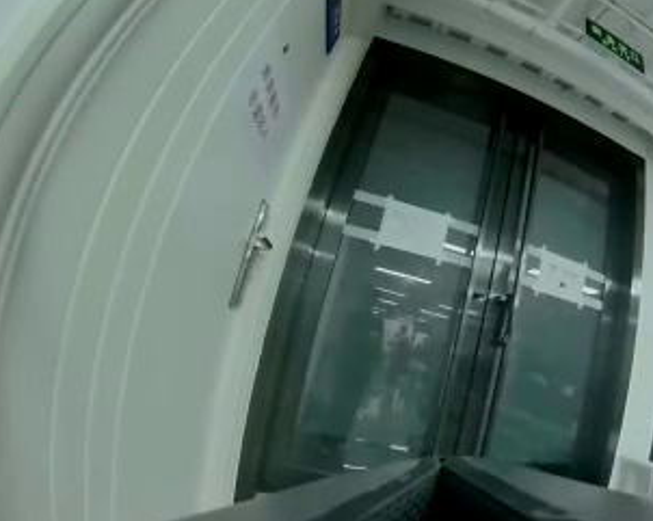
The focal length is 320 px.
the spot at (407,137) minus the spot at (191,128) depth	104 cm
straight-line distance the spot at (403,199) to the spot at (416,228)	15 cm
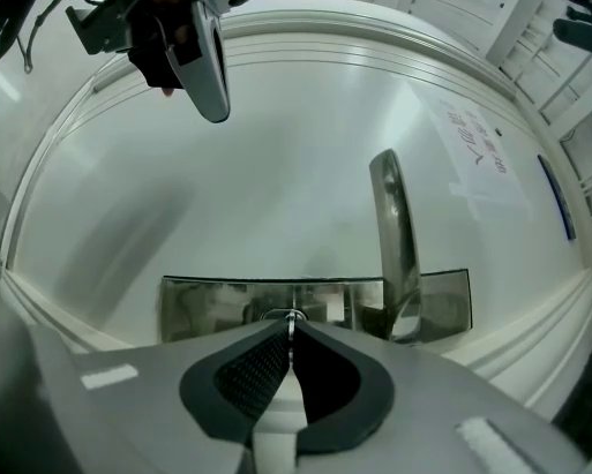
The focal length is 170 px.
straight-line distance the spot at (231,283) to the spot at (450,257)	24 cm
